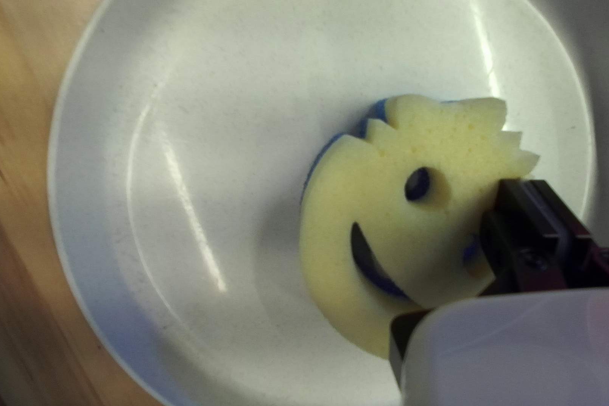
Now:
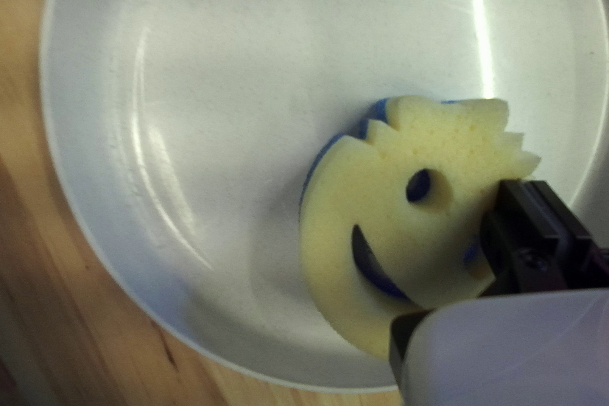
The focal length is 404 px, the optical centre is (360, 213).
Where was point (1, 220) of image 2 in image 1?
[23, 310]
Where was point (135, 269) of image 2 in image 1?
[142, 355]
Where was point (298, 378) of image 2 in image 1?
out of view
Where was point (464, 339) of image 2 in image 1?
on the gripper
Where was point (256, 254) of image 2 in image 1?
[255, 330]
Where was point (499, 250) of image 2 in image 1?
on the gripper
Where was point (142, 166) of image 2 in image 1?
[148, 257]
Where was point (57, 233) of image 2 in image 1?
[73, 319]
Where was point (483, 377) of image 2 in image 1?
on the gripper
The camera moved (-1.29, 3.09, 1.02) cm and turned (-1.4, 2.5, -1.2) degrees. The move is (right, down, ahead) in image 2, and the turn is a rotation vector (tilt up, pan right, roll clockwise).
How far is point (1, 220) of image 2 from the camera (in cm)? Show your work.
In image 1: (23, 310)
Lens distortion: small
Without the rotation = (23, 310) rotated by (1.4, -2.5, 1.2) degrees = (-8, 296)
Shift in y = 296 − 220 = 76 px
Pixels from centre = 296 − 213 = 83 px
Depth = (focal length × move down − pixels from centre × move ahead) / shift = (404 × 3.09 − 83 × 1.02) / 76 = (1248.36 − 84.66) / 76 = 1163.7 / 76 = 15.3 cm
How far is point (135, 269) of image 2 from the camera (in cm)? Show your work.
In image 1: (142, 355)
Lens distortion: small
Without the rotation = (142, 355) rotated by (1.4, -2.5, 1.2) degrees = (118, 343)
Shift in y = 343 − 269 = 74 px
Pixels from centre = 343 − 213 = 130 px
Depth = (focal length × move down − pixels from centre × move ahead) / shift = (404 × 3.09 − 130 × 1.02) / 74 = (1248.36 − 132.6) / 74 = 1115.76 / 74 = 15.1 cm
